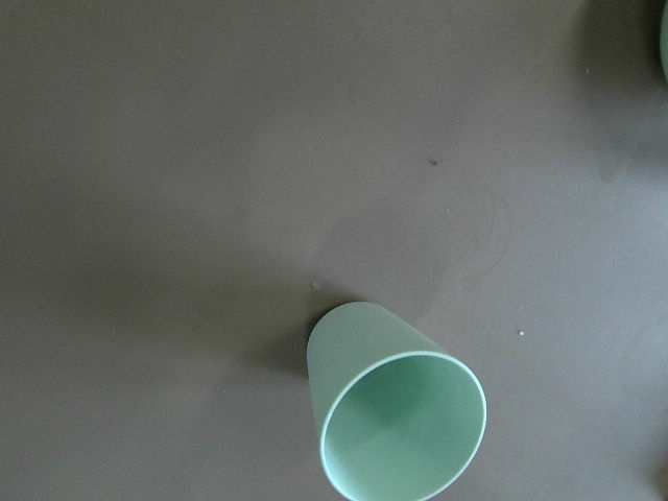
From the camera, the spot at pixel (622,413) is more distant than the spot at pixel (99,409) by 9 centimeters.
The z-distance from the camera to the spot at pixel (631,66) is 27 centimeters.
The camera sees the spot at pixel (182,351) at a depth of 26 centimeters.
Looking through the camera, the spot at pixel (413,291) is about 28 centimeters away.
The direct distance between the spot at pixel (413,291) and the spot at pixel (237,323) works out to 10 centimeters.
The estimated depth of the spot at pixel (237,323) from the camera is 26 centimeters.
